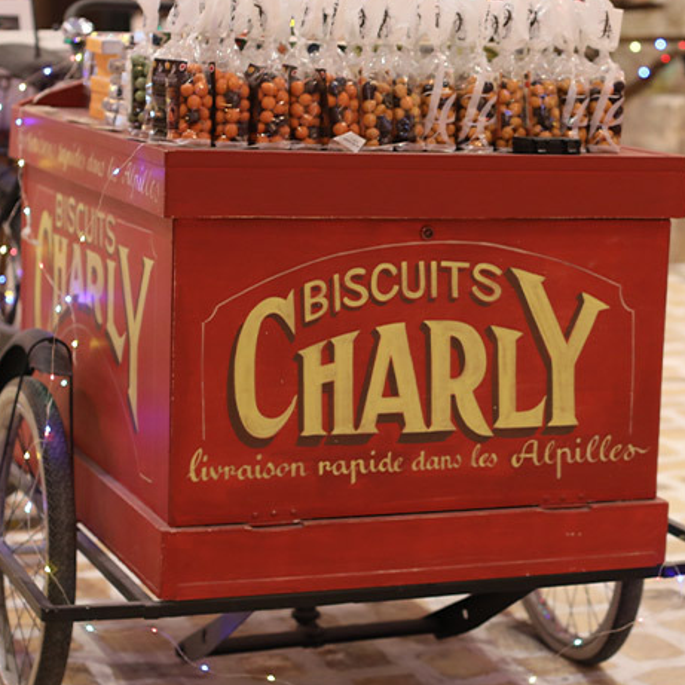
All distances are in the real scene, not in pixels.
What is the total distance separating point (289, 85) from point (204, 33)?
17 cm

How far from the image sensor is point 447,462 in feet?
9.35

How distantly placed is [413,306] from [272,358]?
0.26 metres

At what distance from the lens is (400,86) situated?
9.43ft

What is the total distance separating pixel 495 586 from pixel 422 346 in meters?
0.44

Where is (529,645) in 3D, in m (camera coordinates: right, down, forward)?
(0.41, 0.66, 3.65)

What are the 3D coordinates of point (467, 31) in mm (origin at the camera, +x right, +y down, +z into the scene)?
(224, -556, 2965)

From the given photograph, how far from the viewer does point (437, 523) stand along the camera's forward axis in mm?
2836

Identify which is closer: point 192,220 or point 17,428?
point 192,220

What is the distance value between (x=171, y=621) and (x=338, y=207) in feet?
4.40

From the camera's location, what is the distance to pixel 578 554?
294cm

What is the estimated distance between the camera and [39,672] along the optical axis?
2931mm

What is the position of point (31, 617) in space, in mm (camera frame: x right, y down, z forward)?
(-616, 545, 3304)

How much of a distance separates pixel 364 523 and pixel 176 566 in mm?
329

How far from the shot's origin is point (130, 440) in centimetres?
290

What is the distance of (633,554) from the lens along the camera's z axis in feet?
9.75

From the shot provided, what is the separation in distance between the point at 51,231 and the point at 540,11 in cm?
110

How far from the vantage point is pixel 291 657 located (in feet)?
11.6

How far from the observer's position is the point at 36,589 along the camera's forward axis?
2.78 meters
